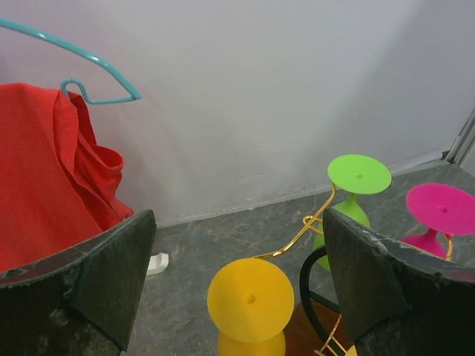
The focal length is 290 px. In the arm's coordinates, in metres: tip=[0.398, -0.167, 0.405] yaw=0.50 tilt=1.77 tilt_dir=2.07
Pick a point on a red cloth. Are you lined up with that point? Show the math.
Red cloth: at (60, 181)
Spot straight below the gripper: (242, 326)
Error right in the picture ≈ -0.216 m
Error up in the picture ≈ 0.161 m
Picture right, in the arm's axes = (cos(yaw), sin(yaw)) = (cos(0.50), sin(0.50)) = (0.878, 0.479)
Picture up, in the arm's axes = (-sin(yaw), cos(yaw)) = (-0.479, 0.878)
Move = error right × picture right + error up × picture up = -0.216 × (0.878, 0.479) + 0.161 × (-0.479, 0.878) = (-0.267, 0.038) m
Goal = tip + move = (0.398, -0.167) + (-0.267, 0.038) = (0.131, -0.129) m
Length of the move = √((-0.267)² + 0.038²) = 0.270 m
Lined up (within 0.02 m)? 0.270 ≥ 0.02, so no
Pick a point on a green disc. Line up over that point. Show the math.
Green disc: at (360, 174)
Spot straight below the gripper: (242, 326)
Error right in the picture ≈ 0.151 m
Error up in the picture ≈ 0.183 m
Picture right, in the arm's axes = (cos(yaw), sin(yaw)) = (cos(0.50), sin(0.50)) = (0.878, 0.479)
Picture up, in the arm's axes = (-sin(yaw), cos(yaw)) = (-0.479, 0.878)
Move = error right × picture right + error up × picture up = 0.151 × (0.878, 0.479) + 0.183 × (-0.479, 0.878) = (0.045, 0.233) m
Goal = tip + move = (0.398, -0.167) + (0.045, 0.233) = (0.443, 0.066) m
Length of the move = √(0.045² + 0.233²) = 0.237 m
Already lined up (within 0.02 m)? 0.237 ≥ 0.02, so no
